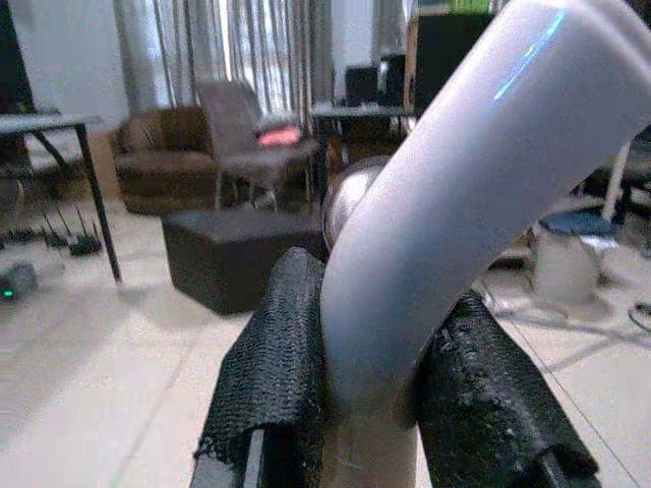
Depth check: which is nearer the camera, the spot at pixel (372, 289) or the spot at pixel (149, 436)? The spot at pixel (372, 289).
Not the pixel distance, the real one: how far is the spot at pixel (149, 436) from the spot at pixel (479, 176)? 105.0 cm.
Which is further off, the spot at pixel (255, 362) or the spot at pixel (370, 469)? The spot at pixel (370, 469).
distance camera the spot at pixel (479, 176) 5.8 cm.
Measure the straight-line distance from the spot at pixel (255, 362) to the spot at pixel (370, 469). 3.9 cm.
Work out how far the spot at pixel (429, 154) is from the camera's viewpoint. 6.0 cm.
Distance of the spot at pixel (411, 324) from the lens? 6.4 cm.
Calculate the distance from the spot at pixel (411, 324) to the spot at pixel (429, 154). 2.6 cm.
